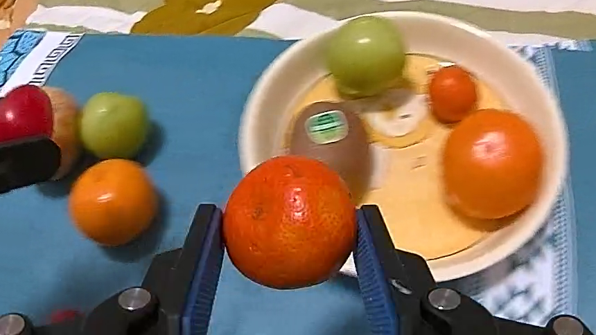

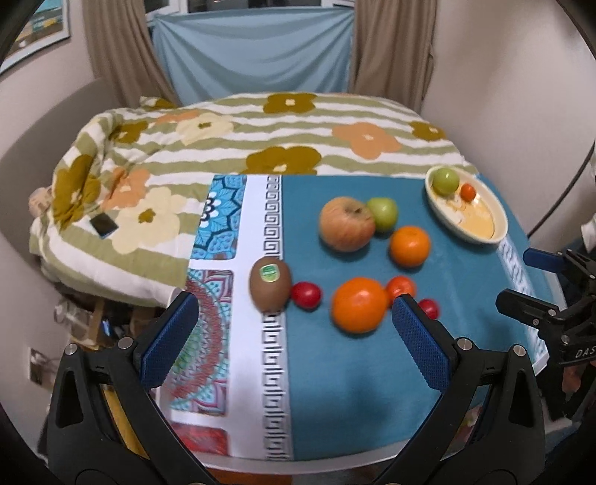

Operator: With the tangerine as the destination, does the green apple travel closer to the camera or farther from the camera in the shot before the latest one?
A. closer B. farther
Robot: A
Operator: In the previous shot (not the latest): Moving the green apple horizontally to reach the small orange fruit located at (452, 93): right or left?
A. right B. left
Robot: A
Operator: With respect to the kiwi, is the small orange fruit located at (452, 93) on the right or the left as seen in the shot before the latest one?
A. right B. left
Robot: A
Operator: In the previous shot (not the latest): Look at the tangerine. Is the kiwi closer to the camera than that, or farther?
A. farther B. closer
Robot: A
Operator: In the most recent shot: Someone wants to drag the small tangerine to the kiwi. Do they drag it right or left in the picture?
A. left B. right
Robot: A
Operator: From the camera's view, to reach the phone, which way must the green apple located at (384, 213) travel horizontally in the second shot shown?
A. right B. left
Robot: B
